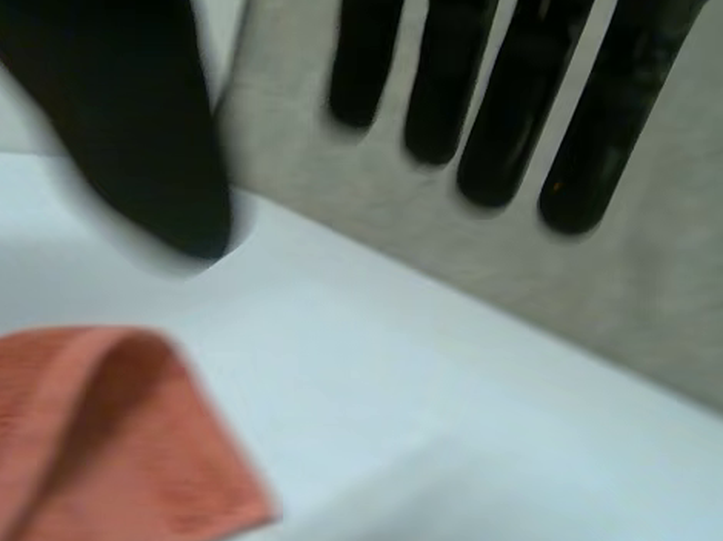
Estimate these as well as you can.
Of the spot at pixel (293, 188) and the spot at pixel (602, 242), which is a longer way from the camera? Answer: The spot at pixel (293, 188).
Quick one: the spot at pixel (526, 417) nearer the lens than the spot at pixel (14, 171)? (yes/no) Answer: Yes.
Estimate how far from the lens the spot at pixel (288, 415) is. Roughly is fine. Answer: 13 inches.
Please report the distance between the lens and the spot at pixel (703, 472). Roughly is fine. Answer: 16 inches.
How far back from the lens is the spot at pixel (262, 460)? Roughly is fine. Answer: 11 inches.
